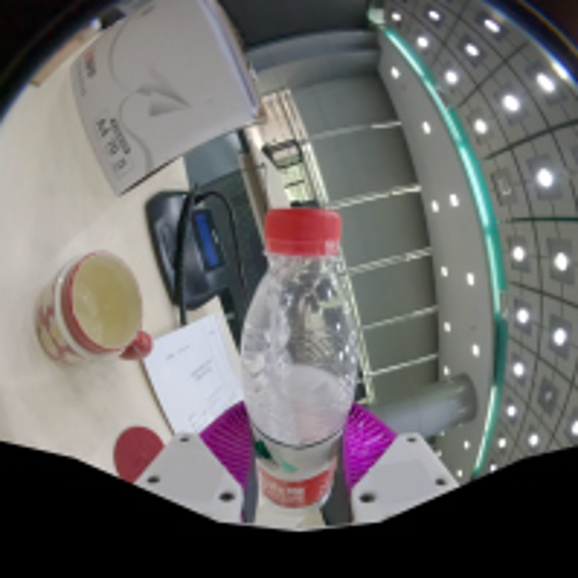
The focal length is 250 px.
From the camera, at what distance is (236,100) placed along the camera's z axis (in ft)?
0.690

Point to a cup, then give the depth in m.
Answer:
(94, 312), 0.141 m

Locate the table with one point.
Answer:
(85, 408)

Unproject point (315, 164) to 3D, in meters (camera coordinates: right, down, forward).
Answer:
(0.465, -2.353, 4.347)

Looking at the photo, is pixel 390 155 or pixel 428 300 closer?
pixel 390 155

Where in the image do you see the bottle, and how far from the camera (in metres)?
(300, 349), 0.089 metres

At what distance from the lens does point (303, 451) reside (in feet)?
0.311

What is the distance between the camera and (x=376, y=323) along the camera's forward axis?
17.393ft

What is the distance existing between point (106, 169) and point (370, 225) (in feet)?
16.097

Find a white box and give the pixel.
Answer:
[164, 88]

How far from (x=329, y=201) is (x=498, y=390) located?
4492 mm

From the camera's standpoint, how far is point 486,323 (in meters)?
2.911

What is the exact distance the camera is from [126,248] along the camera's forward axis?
11.47 inches

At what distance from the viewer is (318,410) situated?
90mm

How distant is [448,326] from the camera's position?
14.690 ft

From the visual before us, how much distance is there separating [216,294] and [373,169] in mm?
4770

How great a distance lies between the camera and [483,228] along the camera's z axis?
97.80 inches

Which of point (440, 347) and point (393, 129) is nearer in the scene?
point (393, 129)

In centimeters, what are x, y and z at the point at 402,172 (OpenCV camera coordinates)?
(216.0, -228.8, 420.1)

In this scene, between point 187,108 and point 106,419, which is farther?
point 187,108

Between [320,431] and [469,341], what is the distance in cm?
480.3
